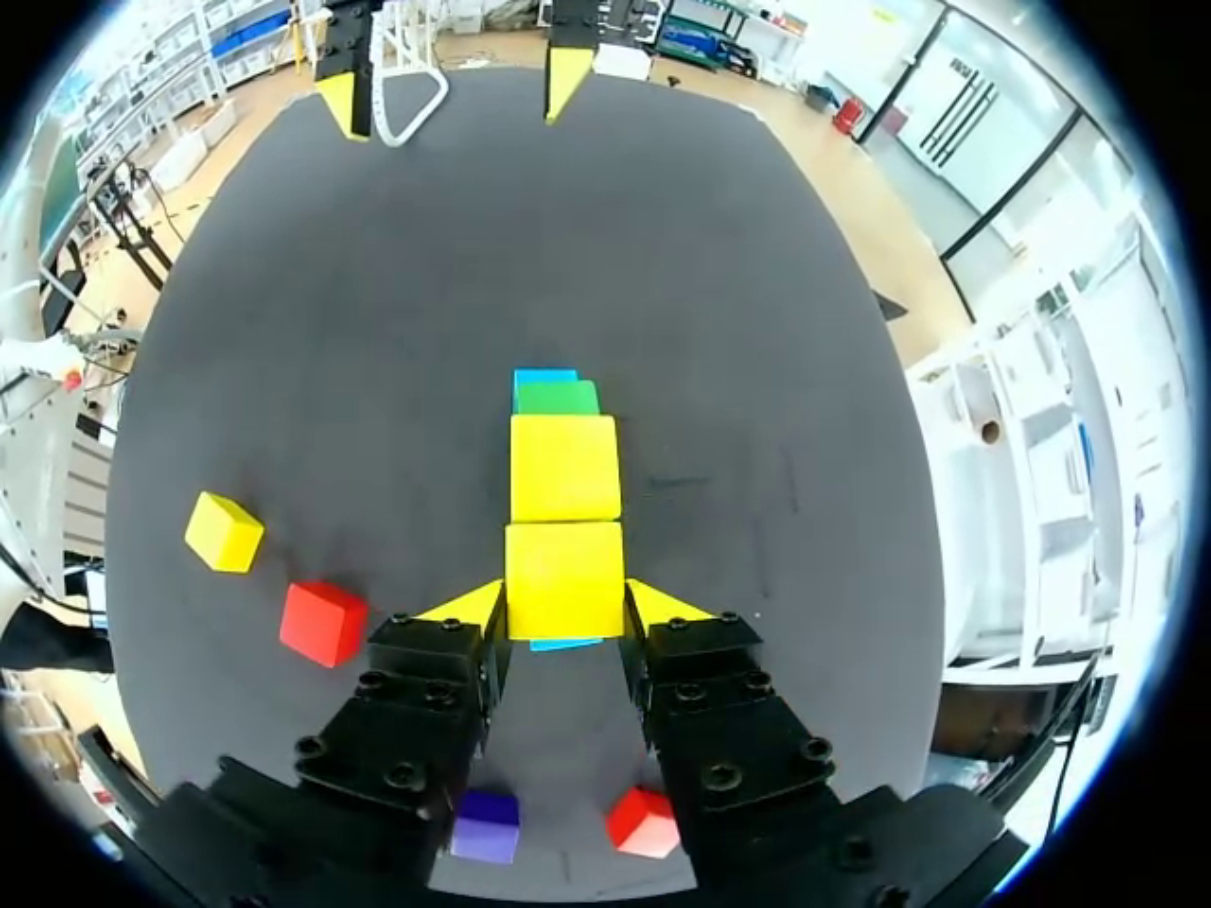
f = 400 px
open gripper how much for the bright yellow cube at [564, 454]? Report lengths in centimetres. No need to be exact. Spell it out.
three centimetres
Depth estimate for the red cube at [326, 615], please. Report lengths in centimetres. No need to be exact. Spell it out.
thirteen centimetres
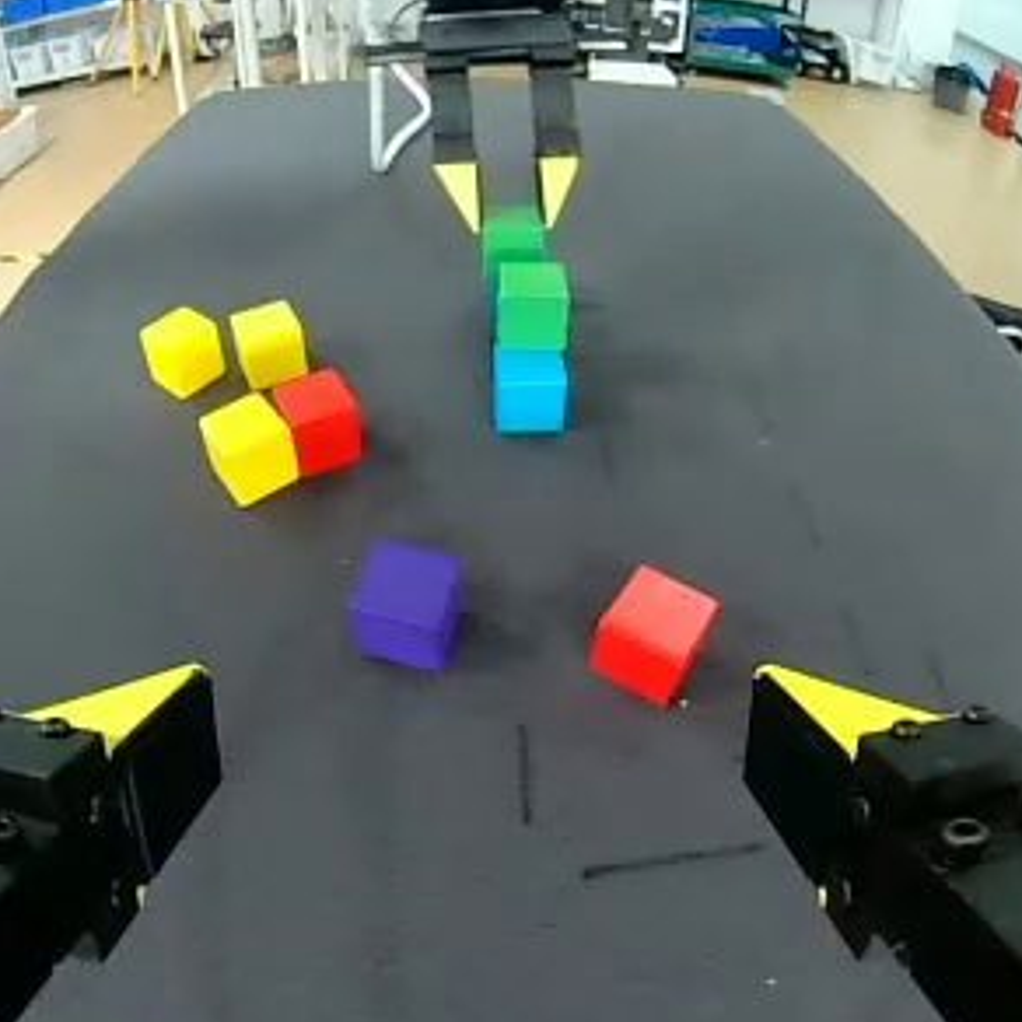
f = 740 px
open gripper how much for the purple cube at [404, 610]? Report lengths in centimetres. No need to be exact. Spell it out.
three centimetres
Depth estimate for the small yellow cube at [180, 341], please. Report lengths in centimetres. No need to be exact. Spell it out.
thirty-four centimetres
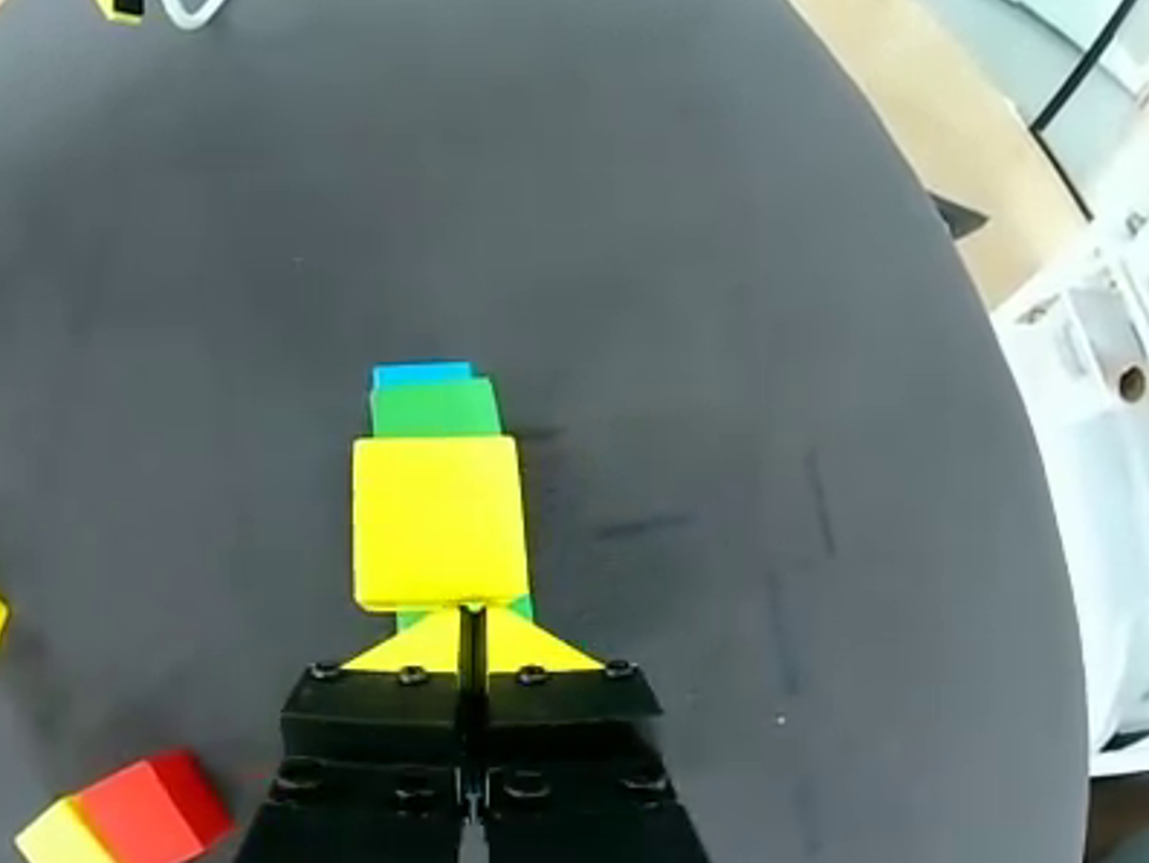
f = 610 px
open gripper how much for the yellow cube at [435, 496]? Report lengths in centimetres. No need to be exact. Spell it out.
three centimetres
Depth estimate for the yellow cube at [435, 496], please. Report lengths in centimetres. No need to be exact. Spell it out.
eleven centimetres
